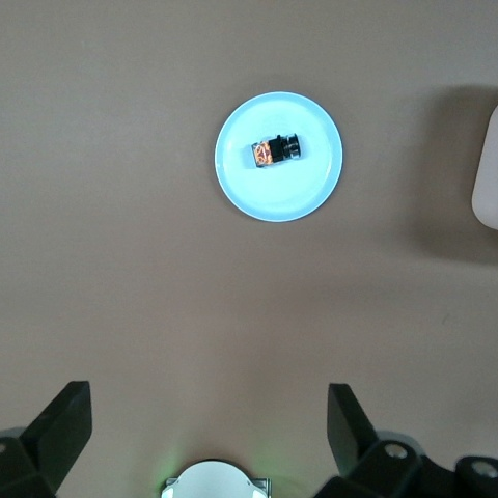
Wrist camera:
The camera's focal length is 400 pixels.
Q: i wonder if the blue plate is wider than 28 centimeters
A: no
